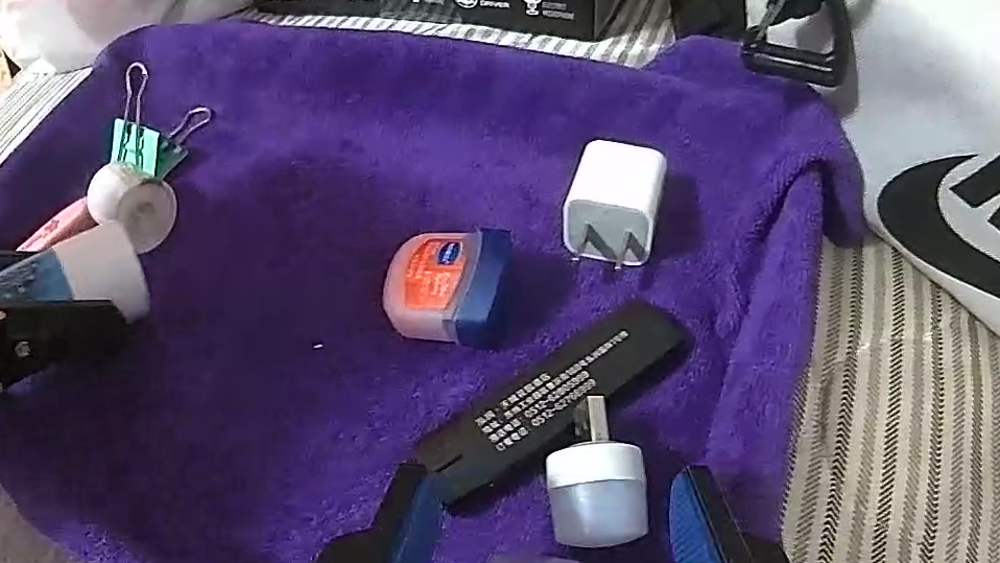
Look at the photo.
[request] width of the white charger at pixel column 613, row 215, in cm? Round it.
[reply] 3 cm
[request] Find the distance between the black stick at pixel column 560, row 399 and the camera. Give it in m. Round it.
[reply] 0.17 m
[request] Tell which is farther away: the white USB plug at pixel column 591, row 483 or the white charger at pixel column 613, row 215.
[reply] the white charger
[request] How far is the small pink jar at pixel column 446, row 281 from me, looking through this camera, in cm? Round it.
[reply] 18 cm
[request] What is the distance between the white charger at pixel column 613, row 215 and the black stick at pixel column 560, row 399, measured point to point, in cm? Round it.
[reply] 6 cm
